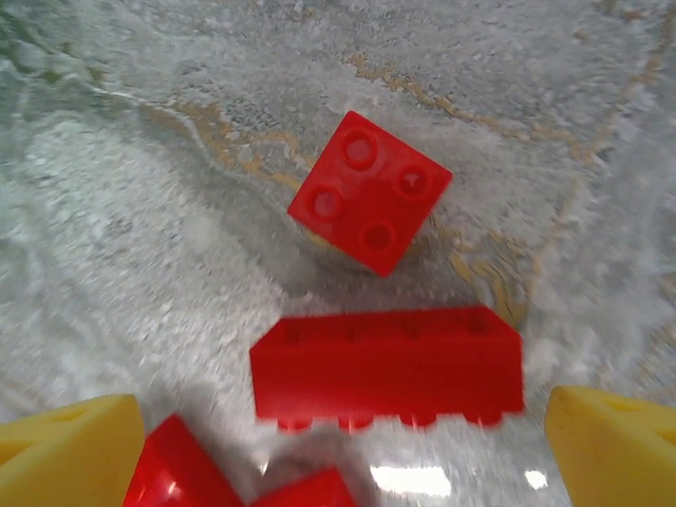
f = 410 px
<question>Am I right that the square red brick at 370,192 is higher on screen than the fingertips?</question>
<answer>Yes.</answer>
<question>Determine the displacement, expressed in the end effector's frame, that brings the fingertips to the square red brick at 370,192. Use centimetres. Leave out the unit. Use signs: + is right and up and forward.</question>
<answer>(0.7, 4.1, 3.1)</answer>
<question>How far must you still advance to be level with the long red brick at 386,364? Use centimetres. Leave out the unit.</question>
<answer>0.6</answer>
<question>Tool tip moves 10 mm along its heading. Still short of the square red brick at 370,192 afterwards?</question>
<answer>Yes.</answer>
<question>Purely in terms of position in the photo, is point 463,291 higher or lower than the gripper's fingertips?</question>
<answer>Higher.</answer>
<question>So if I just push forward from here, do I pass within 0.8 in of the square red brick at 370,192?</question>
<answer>No.</answer>
